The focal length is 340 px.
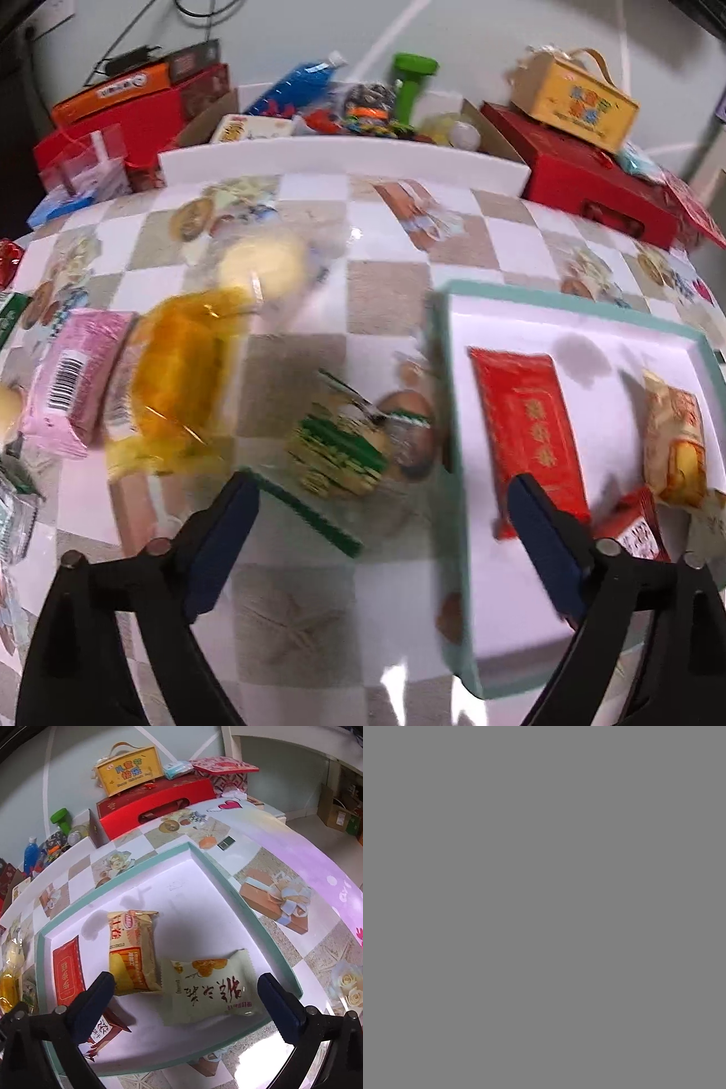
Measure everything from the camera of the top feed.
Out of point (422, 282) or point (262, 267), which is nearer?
point (262, 267)

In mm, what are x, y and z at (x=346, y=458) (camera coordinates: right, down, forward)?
(-8, 43, 150)

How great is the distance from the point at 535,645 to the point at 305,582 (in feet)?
0.420

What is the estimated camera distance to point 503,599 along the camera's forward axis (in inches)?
5.23

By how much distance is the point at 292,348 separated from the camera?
20.3cm

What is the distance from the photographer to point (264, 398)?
184mm

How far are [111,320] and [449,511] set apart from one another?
229mm

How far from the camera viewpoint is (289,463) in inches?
5.72

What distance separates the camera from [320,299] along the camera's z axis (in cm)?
22.3

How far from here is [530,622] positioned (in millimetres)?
125

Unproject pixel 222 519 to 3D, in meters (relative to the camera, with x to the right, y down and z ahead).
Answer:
(-0.039, 0.042, 0.081)

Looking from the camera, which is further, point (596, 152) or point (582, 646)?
point (596, 152)

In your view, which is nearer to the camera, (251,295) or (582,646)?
(582,646)

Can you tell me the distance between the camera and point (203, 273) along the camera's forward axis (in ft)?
0.749

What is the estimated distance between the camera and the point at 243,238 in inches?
7.44

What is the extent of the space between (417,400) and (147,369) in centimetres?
14.3

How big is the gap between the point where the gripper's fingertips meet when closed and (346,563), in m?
0.056

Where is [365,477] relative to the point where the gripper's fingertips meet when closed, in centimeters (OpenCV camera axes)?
(-0.5, 0.7, 1.9)

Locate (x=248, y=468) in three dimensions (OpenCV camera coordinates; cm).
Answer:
(-5.9, 5.3, 16.3)

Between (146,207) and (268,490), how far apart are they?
281 mm

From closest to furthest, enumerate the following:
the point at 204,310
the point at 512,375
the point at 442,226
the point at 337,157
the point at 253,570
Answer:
the point at 253,570, the point at 204,310, the point at 512,375, the point at 442,226, the point at 337,157

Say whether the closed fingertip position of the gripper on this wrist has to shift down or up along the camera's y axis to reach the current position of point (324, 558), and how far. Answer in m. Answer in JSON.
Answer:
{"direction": "down", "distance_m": 0.049}

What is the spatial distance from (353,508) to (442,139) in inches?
17.52

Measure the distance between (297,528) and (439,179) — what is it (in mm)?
340

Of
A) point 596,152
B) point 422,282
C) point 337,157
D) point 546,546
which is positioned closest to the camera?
point 546,546

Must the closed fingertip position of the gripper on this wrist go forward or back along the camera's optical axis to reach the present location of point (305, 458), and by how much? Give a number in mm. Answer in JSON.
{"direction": "forward", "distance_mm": 20}

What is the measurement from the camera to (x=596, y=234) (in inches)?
12.01
